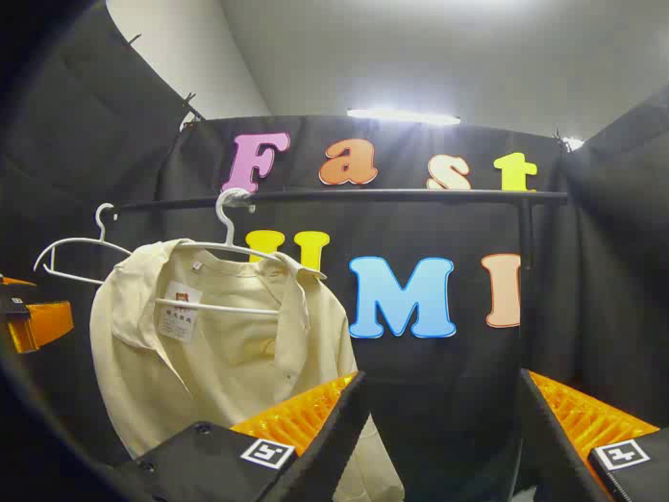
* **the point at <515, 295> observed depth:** 91 cm
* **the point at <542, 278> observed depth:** 91 cm
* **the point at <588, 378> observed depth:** 70 cm
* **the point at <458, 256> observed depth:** 98 cm
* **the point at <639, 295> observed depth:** 54 cm
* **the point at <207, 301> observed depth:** 43 cm
